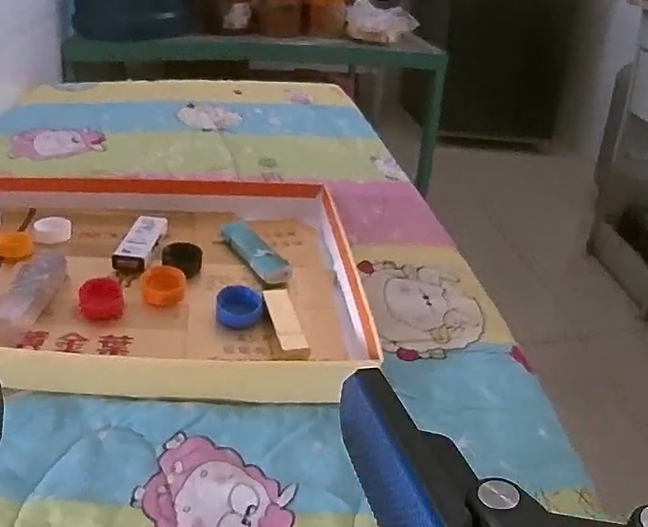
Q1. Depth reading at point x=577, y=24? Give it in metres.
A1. 2.217 m or so.

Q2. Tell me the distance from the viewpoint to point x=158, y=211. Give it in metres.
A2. Approximately 0.498 m.

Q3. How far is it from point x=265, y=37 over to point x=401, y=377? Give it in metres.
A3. Straight line: 0.973 m.

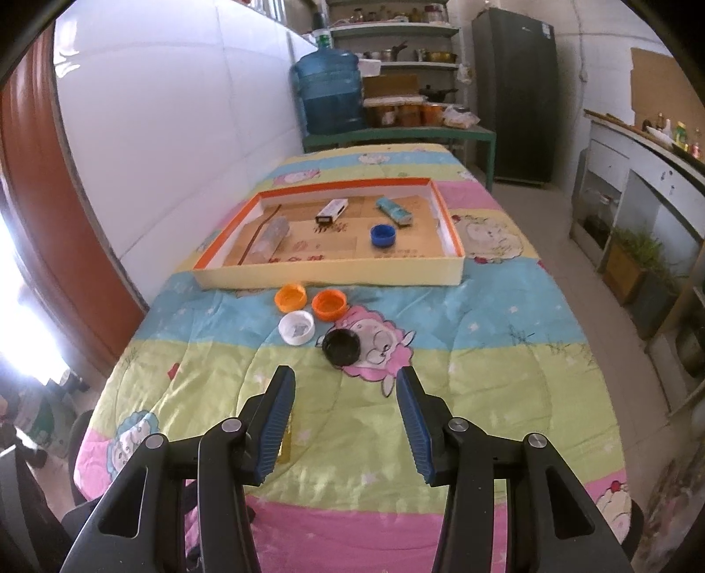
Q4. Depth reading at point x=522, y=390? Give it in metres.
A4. 0.166 m or so.

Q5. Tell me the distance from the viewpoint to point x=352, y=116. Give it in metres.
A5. Approximately 0.943 m.

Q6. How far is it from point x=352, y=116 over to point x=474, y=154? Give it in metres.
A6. Straight line: 1.556 m.

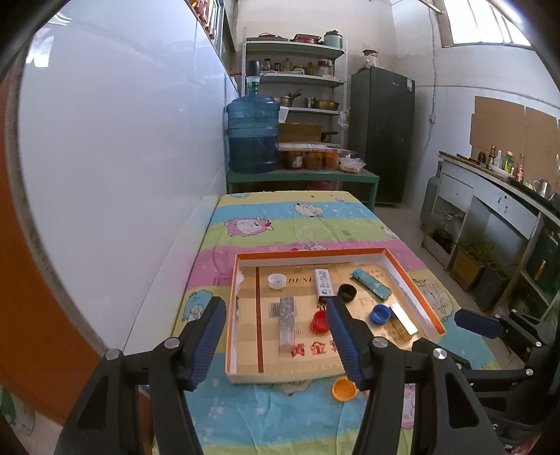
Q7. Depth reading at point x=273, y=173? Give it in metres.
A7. 1.008 m or so.

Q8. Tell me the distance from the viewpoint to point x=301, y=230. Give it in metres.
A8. Approximately 0.530 m.

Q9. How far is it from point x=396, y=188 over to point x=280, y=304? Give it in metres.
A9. Straight line: 2.306 m.

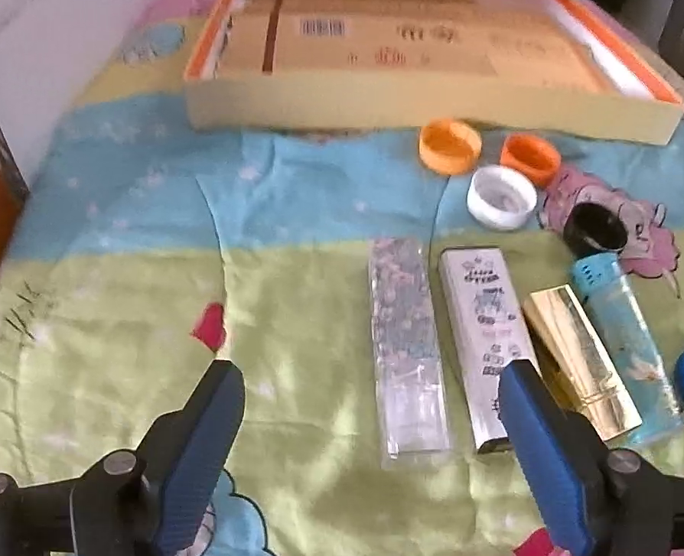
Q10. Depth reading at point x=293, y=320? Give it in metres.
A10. 0.166 m or so.

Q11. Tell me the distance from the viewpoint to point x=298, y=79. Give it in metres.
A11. Approximately 0.209 m.

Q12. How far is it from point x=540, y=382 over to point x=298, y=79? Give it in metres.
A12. Straight line: 0.175 m.

